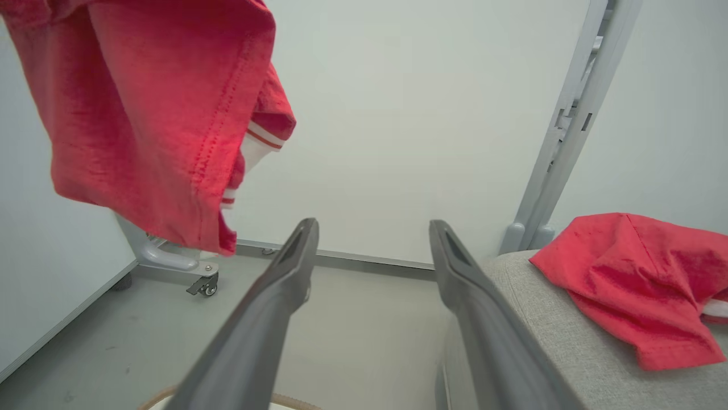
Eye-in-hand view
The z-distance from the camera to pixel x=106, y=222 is 60.5 centimeters.
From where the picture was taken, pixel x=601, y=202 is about 61.0 centimeters away.
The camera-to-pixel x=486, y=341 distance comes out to 6.3 centimeters.
